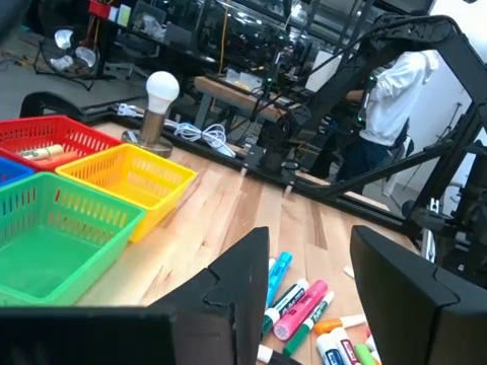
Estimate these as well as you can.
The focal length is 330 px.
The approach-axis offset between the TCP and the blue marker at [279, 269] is 27.2cm.
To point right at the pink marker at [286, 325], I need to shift 0.8cm to the left and 19.5cm down.
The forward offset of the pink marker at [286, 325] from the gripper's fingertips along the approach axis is 17.1cm.
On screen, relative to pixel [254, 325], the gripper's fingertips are higher.
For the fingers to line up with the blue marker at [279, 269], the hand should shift 1.6cm to the left.
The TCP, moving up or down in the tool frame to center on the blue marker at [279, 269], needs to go 19.5cm down.
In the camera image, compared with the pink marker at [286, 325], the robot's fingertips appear higher.
